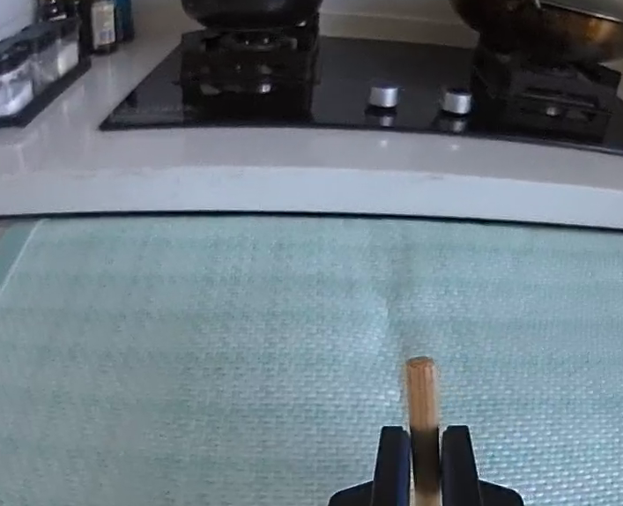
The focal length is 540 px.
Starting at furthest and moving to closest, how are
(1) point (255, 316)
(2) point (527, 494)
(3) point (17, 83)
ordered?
(3) point (17, 83)
(1) point (255, 316)
(2) point (527, 494)

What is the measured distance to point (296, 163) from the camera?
0.53m

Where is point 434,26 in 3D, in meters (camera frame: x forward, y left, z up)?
(0.971, -0.220, 0.443)

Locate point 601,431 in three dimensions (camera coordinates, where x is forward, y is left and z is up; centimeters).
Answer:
(33.6, -20.6, -12.8)

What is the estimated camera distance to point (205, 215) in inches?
21.49

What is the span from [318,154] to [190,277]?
0.584 ft

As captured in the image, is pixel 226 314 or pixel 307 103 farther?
pixel 307 103

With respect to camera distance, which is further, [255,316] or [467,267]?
[467,267]

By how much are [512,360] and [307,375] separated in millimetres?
160

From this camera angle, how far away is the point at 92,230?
1.736 feet

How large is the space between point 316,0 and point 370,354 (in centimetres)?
53.3

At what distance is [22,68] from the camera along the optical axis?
0.63 meters

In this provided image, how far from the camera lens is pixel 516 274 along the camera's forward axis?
1.566 feet

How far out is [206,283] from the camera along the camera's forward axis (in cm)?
46.7

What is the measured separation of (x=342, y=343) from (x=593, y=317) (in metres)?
0.23

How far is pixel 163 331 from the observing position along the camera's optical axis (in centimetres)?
42.2

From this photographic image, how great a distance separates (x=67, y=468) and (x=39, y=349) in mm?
121

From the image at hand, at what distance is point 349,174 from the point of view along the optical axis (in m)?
0.52

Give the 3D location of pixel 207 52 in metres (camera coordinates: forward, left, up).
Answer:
(0.695, 0.148, 0.269)

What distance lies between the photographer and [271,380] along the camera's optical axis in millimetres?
383

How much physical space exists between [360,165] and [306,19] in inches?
12.71

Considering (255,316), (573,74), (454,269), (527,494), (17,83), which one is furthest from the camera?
(573,74)
